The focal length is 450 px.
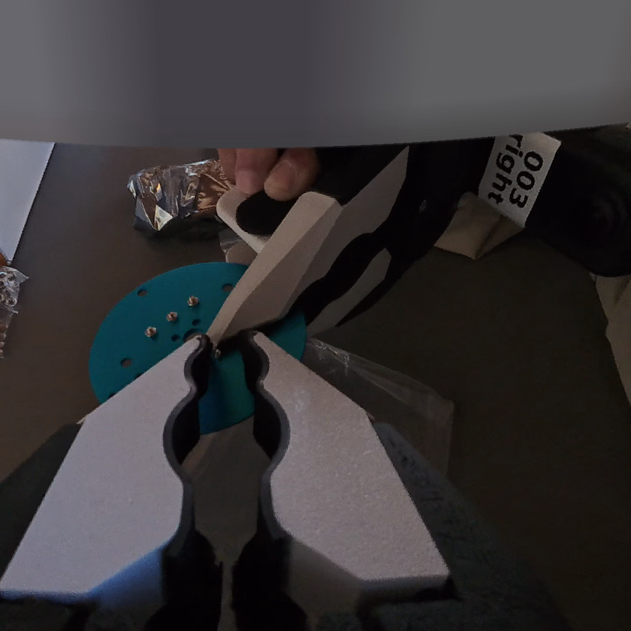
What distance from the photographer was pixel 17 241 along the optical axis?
0.300 m

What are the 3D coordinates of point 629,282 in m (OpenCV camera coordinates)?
(0.171, -0.014, 0.299)

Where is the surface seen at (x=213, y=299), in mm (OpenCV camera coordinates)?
(-41, -5, 169)

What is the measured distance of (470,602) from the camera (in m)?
0.063

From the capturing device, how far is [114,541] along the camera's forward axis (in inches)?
2.40

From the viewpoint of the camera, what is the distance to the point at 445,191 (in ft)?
0.737

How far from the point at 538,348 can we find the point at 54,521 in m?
0.291

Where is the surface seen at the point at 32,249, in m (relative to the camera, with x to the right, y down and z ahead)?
(-0.208, -0.048, 0.302)

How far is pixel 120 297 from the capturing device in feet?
0.935

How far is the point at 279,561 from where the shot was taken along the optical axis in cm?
6.7

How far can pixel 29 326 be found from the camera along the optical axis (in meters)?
0.261

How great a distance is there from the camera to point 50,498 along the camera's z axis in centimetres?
6.6

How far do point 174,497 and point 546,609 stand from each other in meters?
0.057

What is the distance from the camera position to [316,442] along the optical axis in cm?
8.9
